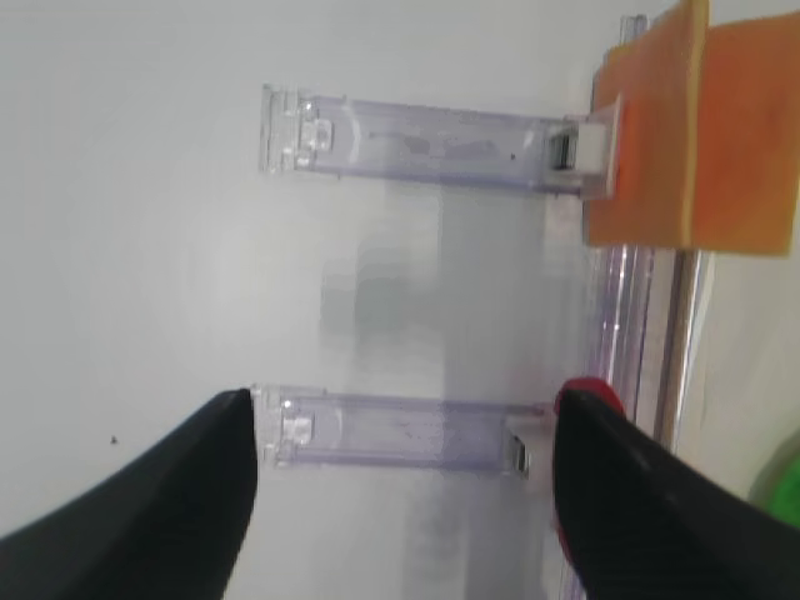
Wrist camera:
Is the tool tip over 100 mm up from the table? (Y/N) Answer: Y.
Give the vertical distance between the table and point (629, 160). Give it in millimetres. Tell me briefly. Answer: Point (629, 160) is 55 mm above the table.
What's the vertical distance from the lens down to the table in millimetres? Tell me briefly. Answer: The lens's height over the table is 296 mm.
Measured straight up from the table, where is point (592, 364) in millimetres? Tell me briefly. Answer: Relative to the table, the height of point (592, 364) is 0 mm.
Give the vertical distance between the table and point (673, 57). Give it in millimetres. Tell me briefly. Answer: Point (673, 57) is 80 mm above the table.
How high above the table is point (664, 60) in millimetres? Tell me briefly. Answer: Point (664, 60) is 74 mm above the table.
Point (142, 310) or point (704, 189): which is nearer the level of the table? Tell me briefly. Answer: The one that's lower is point (142, 310).
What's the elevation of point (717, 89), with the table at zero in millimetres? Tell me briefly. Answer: Point (717, 89) is 66 mm above the table.
